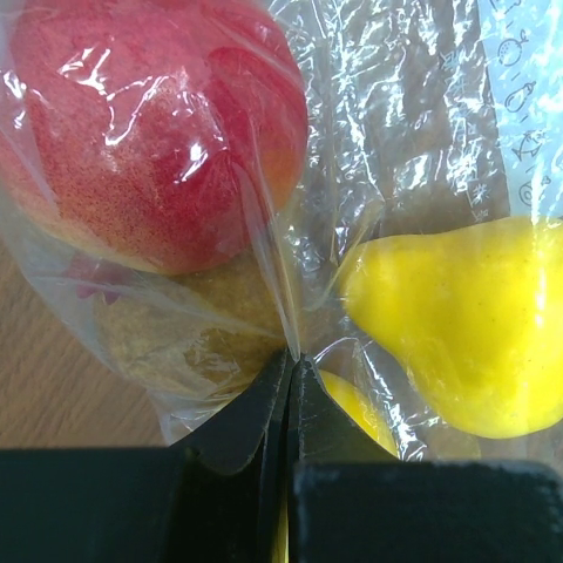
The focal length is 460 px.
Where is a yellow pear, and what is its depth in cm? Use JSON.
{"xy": [488, 330], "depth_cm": 13.6}
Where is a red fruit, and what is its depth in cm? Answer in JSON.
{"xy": [149, 130], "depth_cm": 11.1}
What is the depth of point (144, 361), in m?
0.169
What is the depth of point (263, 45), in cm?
12.1
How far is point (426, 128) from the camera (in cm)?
16.4
